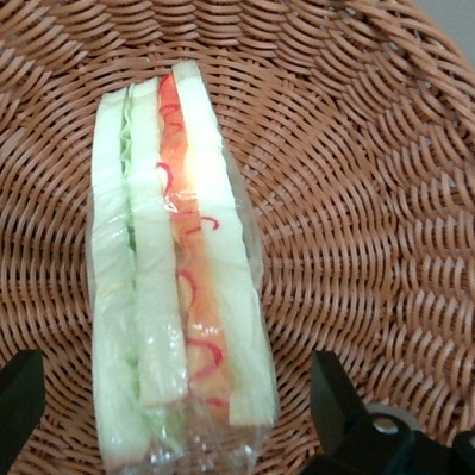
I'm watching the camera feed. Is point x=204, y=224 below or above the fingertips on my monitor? Above.
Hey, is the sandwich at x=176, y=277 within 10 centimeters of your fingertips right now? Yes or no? Yes.
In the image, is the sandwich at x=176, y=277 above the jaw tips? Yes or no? Yes.
